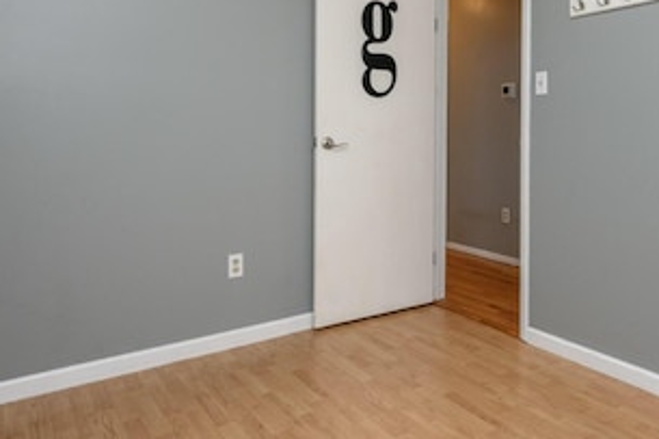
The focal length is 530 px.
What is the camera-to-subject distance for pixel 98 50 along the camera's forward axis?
254 centimetres

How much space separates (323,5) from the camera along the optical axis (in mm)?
2818

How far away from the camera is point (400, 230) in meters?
3.21

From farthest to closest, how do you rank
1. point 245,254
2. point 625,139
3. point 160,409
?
point 245,254 > point 160,409 > point 625,139

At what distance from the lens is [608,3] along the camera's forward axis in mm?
2013

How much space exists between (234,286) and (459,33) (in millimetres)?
2949

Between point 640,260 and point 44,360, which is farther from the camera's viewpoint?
point 44,360

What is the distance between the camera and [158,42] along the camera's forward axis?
8.61ft

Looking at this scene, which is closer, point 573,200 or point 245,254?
point 573,200

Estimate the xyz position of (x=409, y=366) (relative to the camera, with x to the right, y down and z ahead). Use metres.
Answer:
(0.40, 0.65, 2.53)

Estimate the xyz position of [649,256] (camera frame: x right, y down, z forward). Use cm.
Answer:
(134, 16, 201)

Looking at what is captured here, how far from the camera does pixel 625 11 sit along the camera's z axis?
1.95m

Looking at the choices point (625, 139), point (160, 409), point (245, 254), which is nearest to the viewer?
point (625, 139)

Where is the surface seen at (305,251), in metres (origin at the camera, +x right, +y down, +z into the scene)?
(-0.08, 0.15, 3.09)

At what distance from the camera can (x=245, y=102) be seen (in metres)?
2.83

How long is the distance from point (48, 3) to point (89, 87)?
364mm

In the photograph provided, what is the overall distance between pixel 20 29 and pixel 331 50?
1.30 m

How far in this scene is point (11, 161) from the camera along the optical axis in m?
2.48

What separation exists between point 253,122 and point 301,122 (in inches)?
10.1

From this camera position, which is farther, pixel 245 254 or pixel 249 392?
pixel 245 254

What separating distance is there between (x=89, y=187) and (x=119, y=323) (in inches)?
24.2

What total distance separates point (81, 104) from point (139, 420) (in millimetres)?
1290

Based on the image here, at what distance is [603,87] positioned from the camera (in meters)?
2.11
